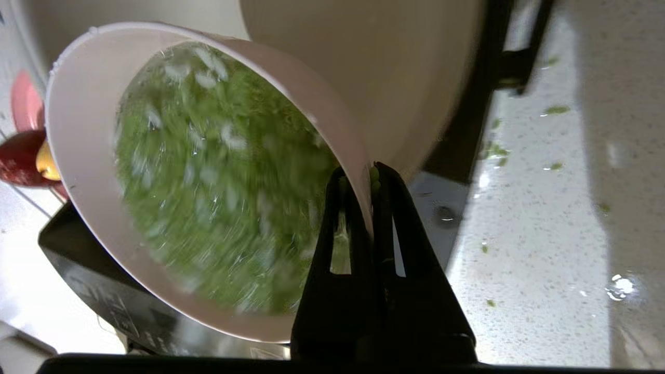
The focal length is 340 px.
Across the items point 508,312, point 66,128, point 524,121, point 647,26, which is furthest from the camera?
point 508,312

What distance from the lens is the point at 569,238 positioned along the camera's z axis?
0.980 ft

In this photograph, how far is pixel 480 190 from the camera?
310mm

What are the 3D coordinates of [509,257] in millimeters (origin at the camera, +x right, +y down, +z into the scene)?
(173, 69, 326)

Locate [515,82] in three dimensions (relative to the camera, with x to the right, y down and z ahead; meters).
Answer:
(0.145, -0.085, 0.265)

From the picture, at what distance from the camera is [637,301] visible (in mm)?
298

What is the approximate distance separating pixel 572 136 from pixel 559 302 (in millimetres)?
169

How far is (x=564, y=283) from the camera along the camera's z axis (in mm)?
317

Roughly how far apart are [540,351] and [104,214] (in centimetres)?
42.4

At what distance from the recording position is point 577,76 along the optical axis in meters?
0.247

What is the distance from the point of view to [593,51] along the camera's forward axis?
0.237 m

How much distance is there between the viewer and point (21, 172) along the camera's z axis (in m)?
0.402

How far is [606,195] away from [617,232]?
38mm

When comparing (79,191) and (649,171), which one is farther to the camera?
(649,171)

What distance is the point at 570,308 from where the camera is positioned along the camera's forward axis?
32.5cm

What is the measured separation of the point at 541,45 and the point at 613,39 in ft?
0.141

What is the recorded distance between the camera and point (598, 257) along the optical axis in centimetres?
29.6

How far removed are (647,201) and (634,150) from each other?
1.80 inches

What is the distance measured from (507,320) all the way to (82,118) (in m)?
0.406

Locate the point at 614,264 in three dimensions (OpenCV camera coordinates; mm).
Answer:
(249, 68, 292)

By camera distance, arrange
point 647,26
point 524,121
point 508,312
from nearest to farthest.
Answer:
1. point 647,26
2. point 524,121
3. point 508,312

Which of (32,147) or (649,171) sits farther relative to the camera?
(32,147)

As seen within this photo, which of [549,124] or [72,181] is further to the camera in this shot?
[549,124]
